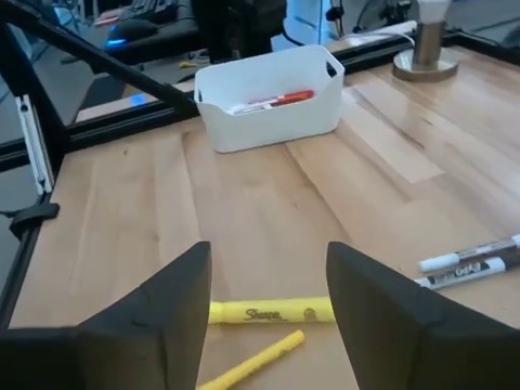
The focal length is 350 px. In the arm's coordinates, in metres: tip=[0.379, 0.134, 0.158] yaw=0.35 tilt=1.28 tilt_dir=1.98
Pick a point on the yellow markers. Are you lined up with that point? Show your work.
Yellow markers: pixel (268, 314)
Where the gripper would land if lowered vertically: below the picture
Offset right in the picture ≈ -0.019 m
Offset up in the picture ≈ 0.086 m
Picture right, in the arm's axes = (cos(yaw), sin(yaw)) = (cos(0.35), sin(0.35)) = (0.939, 0.343)
Picture up, in the arm's axes = (-sin(yaw), cos(yaw)) = (-0.343, 0.939)
Move = offset right · picture right + offset up · picture up = -0.019 · (0.939, 0.343) + 0.086 · (-0.343, 0.939) = (-0.047, 0.074) m
Target = tip + move = (0.379, 0.134) + (-0.047, 0.074) = (0.332, 0.208) m
Length of the move = √((-0.047)² + 0.074²) = 0.088 m
Lined up (within 0.02 m)? 0.088 ≥ 0.02, so no
